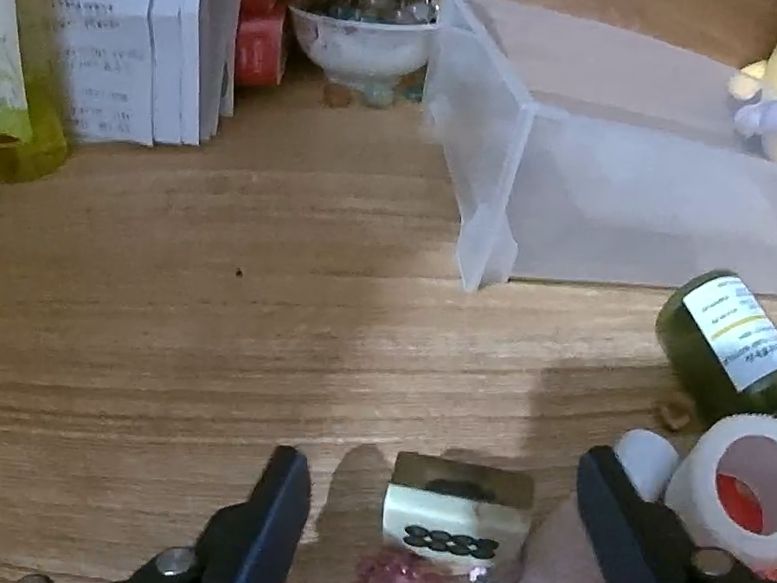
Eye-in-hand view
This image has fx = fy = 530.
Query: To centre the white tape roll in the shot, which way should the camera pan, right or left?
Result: right
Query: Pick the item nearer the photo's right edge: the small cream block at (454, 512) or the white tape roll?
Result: the white tape roll
